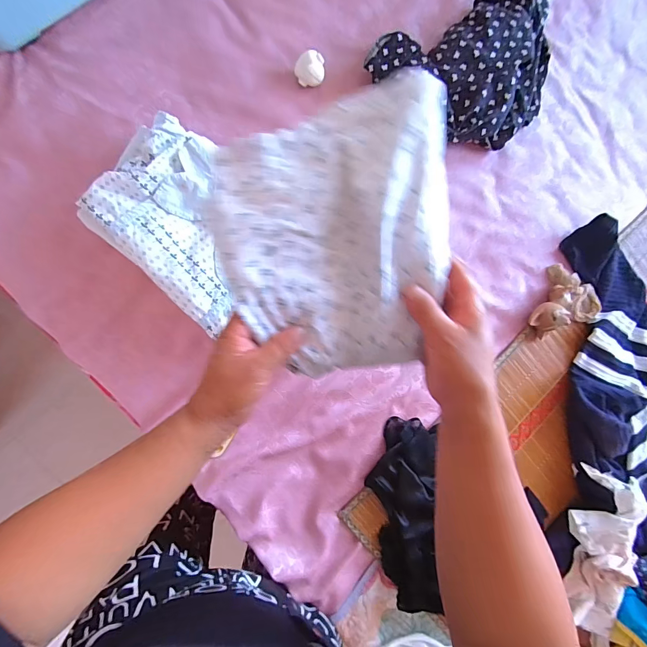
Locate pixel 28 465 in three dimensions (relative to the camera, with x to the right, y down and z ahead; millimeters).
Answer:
(-876, 421, 1062)

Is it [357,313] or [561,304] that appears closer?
[357,313]

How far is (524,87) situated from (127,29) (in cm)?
61.3

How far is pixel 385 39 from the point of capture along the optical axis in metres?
0.531

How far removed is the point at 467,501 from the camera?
11.45 inches

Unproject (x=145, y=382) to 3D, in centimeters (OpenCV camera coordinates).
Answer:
(-26.1, 8.7, 52.5)

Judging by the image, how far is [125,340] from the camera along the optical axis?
0.515 m

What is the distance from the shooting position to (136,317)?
0.519m

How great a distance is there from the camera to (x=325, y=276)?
0.997ft

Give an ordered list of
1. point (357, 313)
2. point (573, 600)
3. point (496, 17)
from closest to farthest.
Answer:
point (357, 313), point (496, 17), point (573, 600)

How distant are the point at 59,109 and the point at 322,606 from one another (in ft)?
2.702

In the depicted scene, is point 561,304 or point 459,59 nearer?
point 459,59

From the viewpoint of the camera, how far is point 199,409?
0.286 metres

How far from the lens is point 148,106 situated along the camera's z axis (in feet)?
1.676

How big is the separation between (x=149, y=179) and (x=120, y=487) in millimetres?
365

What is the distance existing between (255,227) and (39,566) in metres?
0.271

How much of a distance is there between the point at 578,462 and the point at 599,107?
2.081ft

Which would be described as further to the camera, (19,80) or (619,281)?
(619,281)

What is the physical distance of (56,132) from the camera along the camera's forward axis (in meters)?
0.489

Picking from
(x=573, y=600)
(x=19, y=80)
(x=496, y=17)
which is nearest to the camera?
(x=19, y=80)

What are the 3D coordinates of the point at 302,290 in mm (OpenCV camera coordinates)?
(-17, -28, 298)

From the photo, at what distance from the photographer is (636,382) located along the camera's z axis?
622 millimetres

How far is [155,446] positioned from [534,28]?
77.1 centimetres
